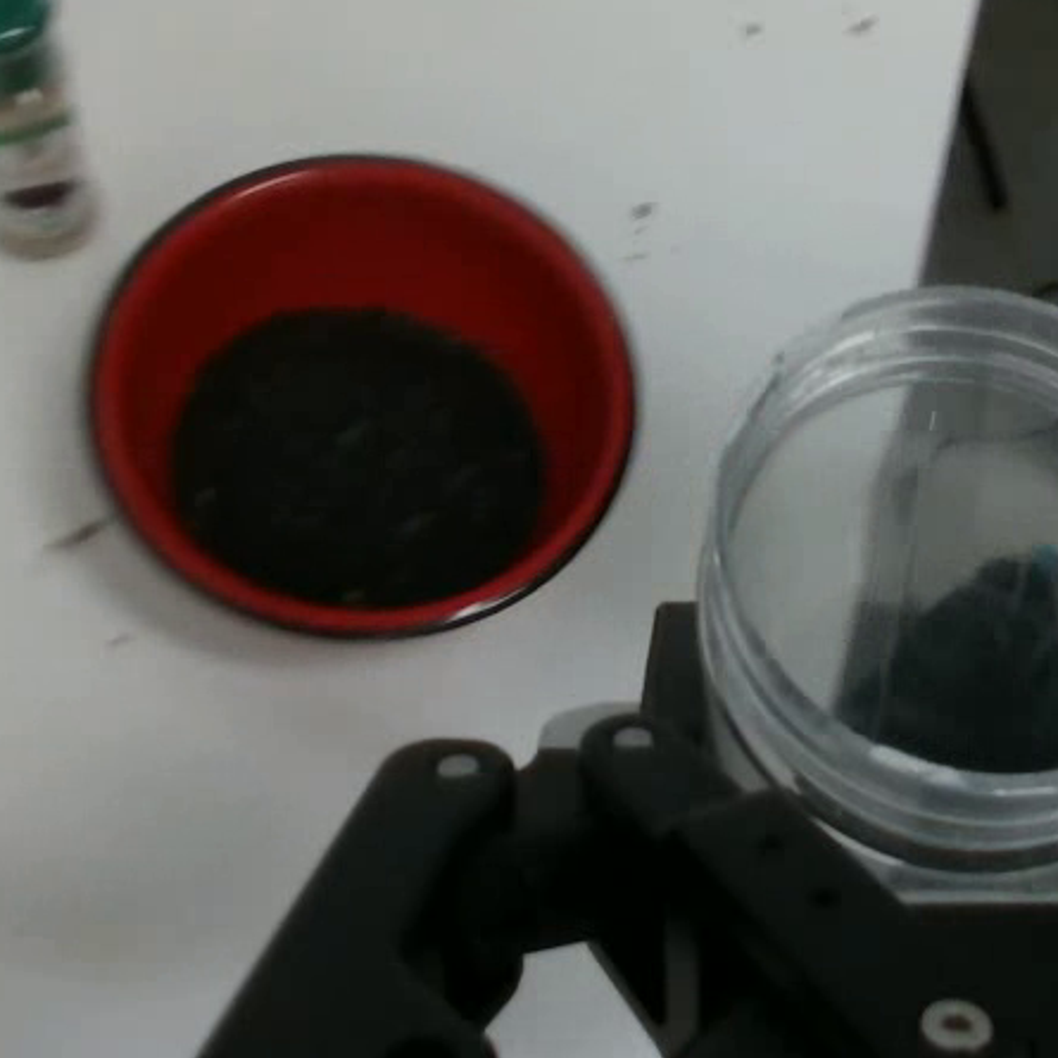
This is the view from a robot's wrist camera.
**What's the actual width across the bowl at (362, 388) (centimetres)?**
14.9 centimetres

**Estimate how far from the lens the bowl at (362, 388) is. I need it in centimetres.**
44.0 centimetres

